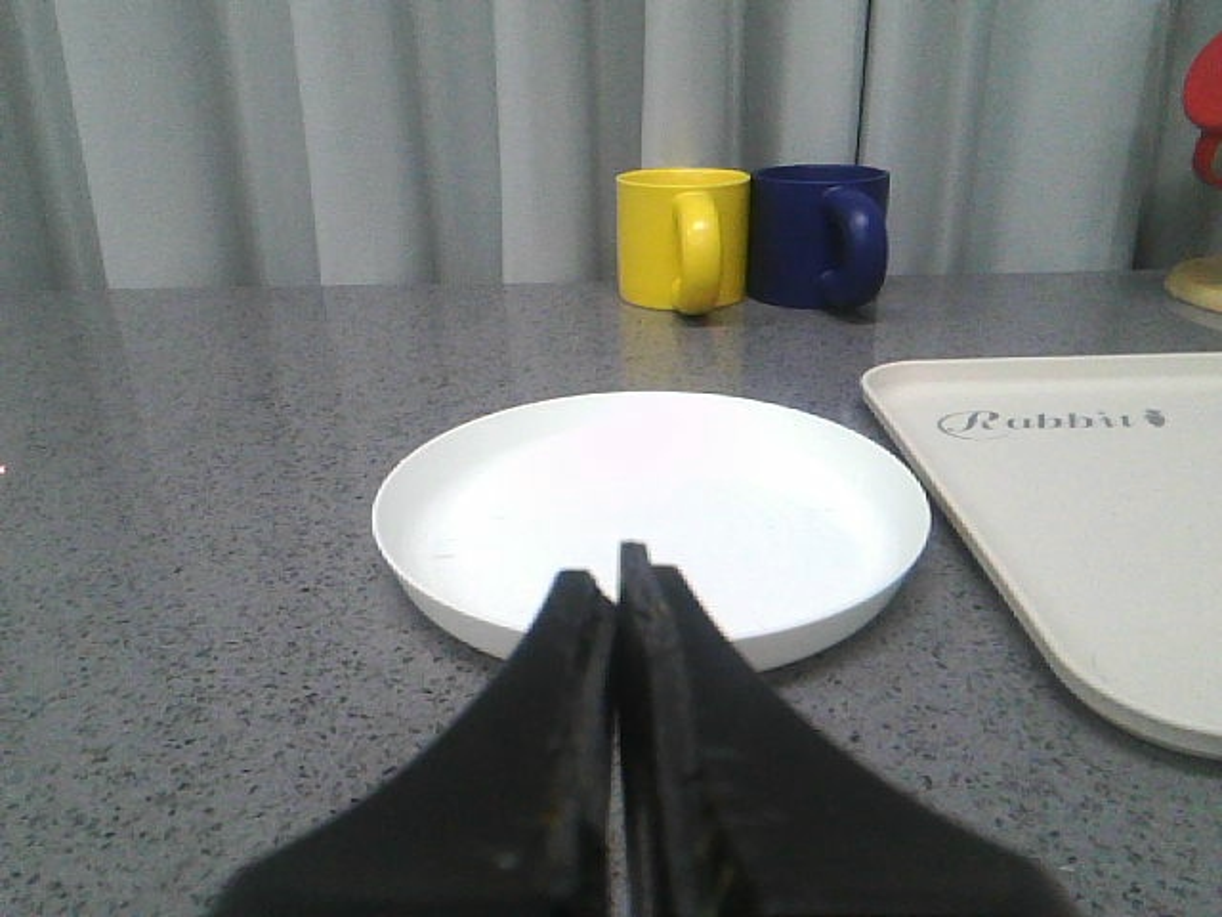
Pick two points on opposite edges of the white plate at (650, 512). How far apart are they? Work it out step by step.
Physical size ~ 17.7 cm
Edges: (371, 515), (926, 540)
Apparent size = sqrt((926 - 371)**2 + (540 - 515)**2) = 556 px
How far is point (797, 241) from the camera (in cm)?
59.2
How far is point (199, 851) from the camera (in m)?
0.206
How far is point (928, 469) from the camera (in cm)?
34.8
